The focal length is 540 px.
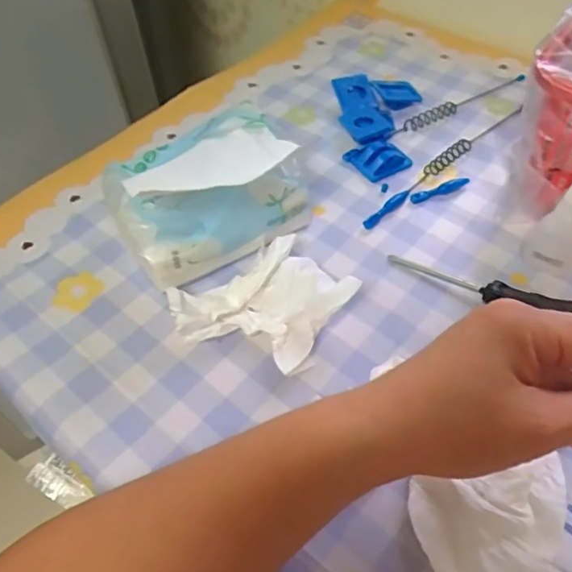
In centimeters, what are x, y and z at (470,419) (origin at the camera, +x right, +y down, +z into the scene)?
(7.5, 5.4, 21.4)

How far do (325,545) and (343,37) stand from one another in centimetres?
53.9

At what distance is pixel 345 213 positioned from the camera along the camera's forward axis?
17.40 inches

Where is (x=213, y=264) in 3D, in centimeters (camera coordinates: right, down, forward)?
(-5.3, -1.6, 40.0)

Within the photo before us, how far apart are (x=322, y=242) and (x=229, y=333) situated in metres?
0.112

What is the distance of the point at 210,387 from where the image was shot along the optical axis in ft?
1.132

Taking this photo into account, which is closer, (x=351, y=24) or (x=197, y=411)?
(x=197, y=411)

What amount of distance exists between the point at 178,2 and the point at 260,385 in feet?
2.837

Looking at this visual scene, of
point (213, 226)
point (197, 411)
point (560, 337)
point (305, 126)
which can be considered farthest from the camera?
point (305, 126)

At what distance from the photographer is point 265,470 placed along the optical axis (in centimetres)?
23.2

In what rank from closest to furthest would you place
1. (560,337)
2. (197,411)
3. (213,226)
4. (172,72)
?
(560,337)
(197,411)
(213,226)
(172,72)

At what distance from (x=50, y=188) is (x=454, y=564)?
428mm

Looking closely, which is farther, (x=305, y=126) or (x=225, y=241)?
(x=305, y=126)

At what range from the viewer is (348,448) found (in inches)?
8.84

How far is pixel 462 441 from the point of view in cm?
21.9

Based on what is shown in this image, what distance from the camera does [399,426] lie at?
22.0 centimetres

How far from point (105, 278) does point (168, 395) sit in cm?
11.4

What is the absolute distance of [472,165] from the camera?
469mm

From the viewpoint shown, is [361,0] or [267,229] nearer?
[267,229]

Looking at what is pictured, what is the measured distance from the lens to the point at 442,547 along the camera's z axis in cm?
27.4

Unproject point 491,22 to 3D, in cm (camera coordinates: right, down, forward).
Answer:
(24.7, -31.7, 65.2)

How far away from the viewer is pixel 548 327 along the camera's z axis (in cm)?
22.1

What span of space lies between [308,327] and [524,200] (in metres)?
0.211
